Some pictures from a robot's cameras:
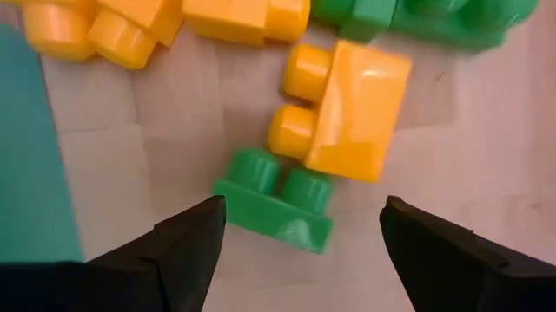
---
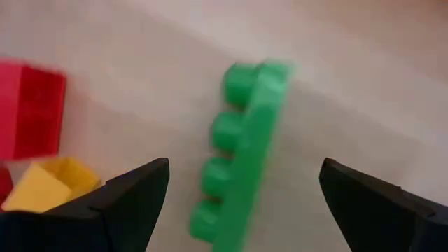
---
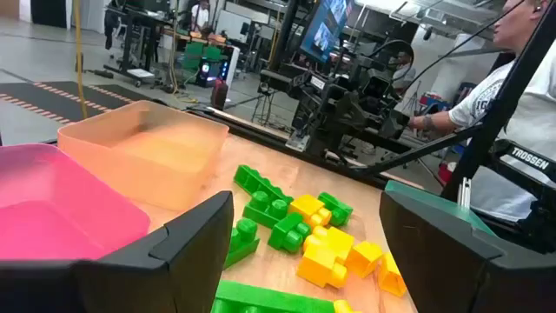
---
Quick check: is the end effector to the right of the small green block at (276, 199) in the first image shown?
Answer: Yes.
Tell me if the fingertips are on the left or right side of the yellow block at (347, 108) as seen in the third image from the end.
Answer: left
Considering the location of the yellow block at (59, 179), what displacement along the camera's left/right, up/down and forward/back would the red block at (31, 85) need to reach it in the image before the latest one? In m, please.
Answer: right by 0.009, down by 0.068, forward by 0.014
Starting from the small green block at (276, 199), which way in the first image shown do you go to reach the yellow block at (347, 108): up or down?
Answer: up
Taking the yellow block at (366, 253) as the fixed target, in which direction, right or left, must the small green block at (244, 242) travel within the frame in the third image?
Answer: right
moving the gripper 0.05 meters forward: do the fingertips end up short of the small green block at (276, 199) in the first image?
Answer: No.
